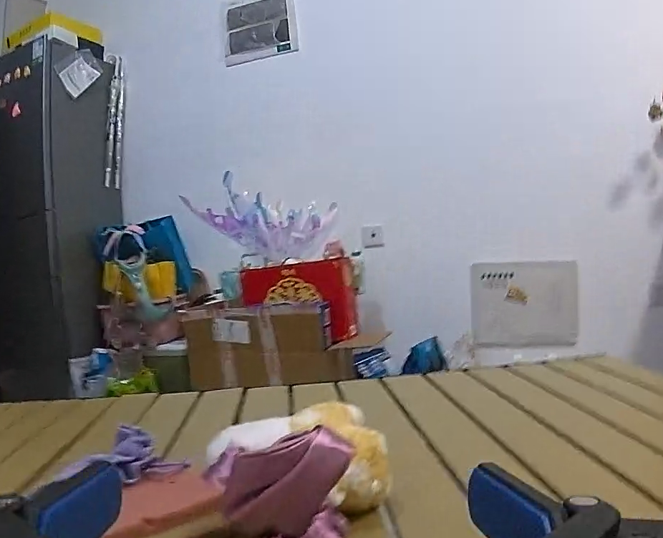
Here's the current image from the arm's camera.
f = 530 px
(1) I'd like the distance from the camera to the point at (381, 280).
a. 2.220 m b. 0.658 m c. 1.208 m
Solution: a
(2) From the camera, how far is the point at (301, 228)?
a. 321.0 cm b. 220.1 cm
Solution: b
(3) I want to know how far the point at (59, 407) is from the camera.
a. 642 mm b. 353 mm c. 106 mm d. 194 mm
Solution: a
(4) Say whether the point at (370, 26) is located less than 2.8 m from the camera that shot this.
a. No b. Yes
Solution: b
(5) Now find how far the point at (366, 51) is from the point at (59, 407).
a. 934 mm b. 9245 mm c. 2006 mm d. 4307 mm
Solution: c
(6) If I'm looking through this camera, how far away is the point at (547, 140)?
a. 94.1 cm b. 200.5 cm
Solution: b
